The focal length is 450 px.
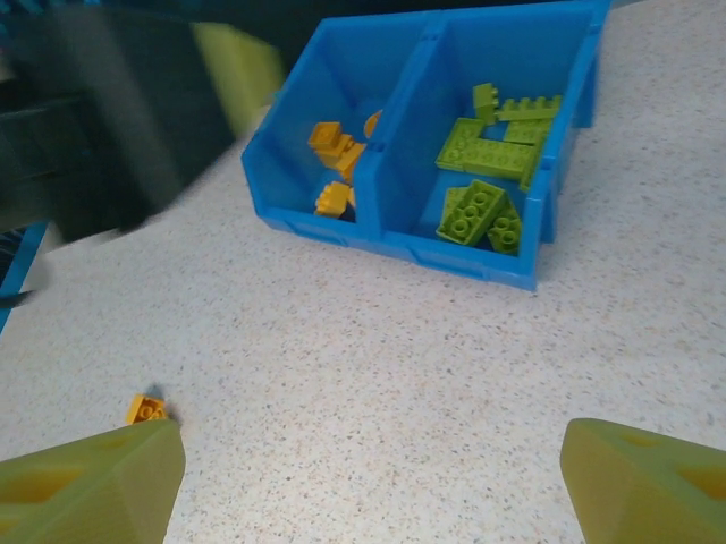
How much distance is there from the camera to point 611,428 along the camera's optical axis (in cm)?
8.2

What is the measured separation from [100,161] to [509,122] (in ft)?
1.419

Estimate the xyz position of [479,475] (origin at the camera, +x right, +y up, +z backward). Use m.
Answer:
(0.092, -0.160, -0.355)

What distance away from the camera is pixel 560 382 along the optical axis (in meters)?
0.361

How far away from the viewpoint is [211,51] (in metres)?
0.137

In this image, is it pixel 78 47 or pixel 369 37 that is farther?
pixel 369 37

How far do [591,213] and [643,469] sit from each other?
0.392 m

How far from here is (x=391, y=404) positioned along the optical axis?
407mm

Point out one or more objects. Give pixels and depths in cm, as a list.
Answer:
- blue tray (477, 258): 37.4 cm

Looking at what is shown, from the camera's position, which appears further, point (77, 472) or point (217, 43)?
point (217, 43)

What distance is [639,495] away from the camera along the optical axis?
0.226 ft

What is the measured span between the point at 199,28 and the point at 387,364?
1.116ft

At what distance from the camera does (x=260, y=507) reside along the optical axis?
1.357ft

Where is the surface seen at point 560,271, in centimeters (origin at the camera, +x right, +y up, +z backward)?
(17.7, 0.5, -39.9)

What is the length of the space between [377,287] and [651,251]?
0.251 metres

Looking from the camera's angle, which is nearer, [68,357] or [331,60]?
[331,60]

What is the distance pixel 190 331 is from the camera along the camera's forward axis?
1.775ft

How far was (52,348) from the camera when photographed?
628 mm
